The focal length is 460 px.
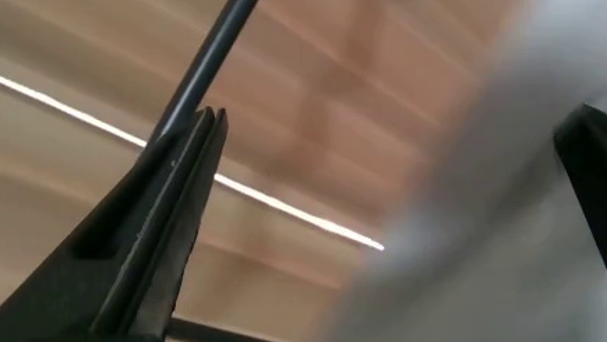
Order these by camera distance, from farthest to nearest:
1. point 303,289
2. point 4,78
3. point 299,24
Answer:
point 303,289, point 299,24, point 4,78

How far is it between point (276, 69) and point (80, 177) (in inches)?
11.79

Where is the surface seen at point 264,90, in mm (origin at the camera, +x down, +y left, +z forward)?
(-122, 59, 679)

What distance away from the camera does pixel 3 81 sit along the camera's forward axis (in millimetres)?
528

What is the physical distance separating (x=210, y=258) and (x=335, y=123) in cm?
29.4

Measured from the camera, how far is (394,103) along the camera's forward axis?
0.788 metres

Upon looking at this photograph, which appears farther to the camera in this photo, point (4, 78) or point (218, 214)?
point (218, 214)

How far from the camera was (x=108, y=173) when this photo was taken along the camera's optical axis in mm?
628

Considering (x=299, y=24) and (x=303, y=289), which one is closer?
(x=299, y=24)

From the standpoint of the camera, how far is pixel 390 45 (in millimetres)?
744

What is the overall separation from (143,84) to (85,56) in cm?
7.3

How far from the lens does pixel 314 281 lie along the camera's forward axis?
86.1 centimetres

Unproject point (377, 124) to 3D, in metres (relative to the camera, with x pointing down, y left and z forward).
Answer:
(-0.080, -0.124, 0.761)

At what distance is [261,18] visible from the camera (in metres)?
0.661

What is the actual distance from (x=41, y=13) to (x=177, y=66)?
0.165 metres

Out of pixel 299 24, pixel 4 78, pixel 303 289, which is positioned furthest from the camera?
pixel 303 289

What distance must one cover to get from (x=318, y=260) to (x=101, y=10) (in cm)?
50.9

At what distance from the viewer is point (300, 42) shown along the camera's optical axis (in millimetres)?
692

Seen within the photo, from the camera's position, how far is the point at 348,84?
73.6 cm

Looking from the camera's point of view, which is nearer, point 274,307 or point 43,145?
point 43,145

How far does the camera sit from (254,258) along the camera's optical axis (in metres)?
0.795

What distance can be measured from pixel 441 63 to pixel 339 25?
8.25 inches

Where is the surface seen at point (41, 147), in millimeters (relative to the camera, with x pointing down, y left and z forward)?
(-31, 319, 587)
